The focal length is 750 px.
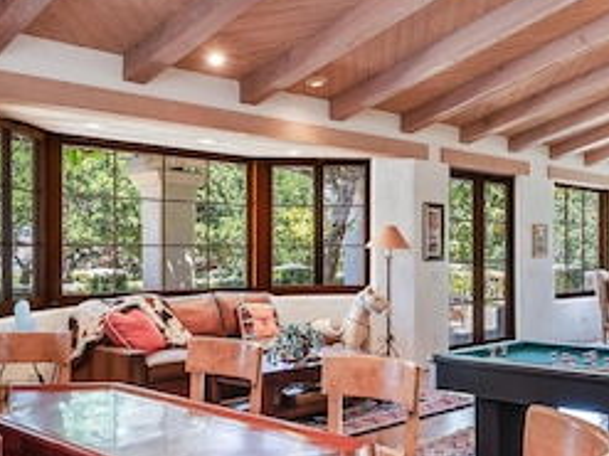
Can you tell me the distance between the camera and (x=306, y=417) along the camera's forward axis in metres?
5.84

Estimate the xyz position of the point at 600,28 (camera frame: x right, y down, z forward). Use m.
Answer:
(2.28, -1.54, 5.47)

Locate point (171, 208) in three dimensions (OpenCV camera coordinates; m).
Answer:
(-1.24, -0.19, 7.50)

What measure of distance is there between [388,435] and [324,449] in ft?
10.8

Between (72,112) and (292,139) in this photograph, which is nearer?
(72,112)

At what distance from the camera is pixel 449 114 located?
723 centimetres

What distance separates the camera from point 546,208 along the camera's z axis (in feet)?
30.7

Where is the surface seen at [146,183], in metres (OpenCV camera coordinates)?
(-1.44, -0.42, 7.36)

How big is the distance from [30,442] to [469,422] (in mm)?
3876

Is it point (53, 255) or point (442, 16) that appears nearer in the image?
point (442, 16)

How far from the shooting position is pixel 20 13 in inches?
174

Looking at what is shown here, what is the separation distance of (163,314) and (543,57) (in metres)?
3.88

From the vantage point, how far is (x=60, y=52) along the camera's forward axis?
530 centimetres

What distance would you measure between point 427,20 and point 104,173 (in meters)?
3.32

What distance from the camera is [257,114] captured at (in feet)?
21.1

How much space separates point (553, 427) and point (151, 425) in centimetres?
123

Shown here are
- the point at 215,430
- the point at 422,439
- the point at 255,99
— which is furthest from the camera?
the point at 255,99

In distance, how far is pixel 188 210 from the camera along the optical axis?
7.60m

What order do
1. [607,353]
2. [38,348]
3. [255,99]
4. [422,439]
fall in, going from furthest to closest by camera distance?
[255,99], [422,439], [607,353], [38,348]

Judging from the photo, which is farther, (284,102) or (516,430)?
(284,102)

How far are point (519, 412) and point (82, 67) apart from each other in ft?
12.2

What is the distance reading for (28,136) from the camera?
634cm

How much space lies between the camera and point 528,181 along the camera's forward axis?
9.10 metres
